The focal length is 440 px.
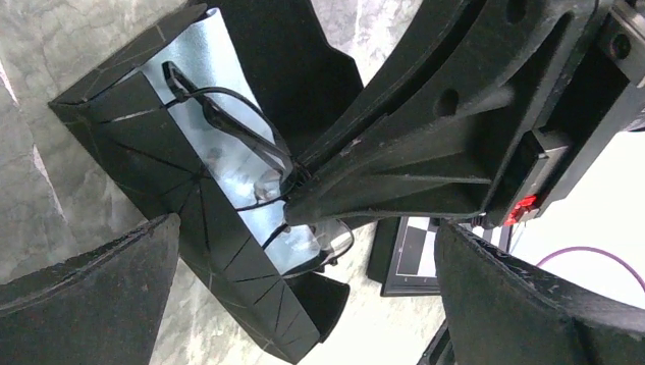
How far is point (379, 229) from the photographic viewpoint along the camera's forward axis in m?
0.313

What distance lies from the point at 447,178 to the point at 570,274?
69.1 centimetres

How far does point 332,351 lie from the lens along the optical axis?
11.72 inches

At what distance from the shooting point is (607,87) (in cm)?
11.9

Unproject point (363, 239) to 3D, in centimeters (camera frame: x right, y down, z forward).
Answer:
(2.8, 3.9, 30.5)

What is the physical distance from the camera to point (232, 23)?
0.174m

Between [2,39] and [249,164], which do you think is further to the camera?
[249,164]

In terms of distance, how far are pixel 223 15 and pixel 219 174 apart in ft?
0.211

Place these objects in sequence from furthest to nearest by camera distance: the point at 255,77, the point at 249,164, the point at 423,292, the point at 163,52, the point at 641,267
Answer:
the point at 641,267, the point at 423,292, the point at 255,77, the point at 249,164, the point at 163,52

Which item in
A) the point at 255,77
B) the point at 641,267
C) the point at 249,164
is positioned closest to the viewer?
the point at 249,164

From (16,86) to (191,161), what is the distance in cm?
5.4

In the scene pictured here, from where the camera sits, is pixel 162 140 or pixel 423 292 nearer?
pixel 162 140

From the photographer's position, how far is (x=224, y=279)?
0.175 m

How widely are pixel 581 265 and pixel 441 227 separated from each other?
0.693 metres

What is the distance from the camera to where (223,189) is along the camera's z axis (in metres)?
0.157

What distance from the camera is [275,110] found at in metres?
0.198

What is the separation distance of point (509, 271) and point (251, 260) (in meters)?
0.107

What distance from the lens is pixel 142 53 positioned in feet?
0.437

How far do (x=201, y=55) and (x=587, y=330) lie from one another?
0.138 m

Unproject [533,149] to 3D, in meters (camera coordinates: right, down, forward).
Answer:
(0.068, -0.011, 0.141)

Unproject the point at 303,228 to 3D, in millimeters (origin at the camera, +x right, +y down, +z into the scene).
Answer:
(-9, 21, 201)

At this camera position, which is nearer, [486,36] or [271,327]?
[486,36]

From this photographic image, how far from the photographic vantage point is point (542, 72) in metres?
0.119
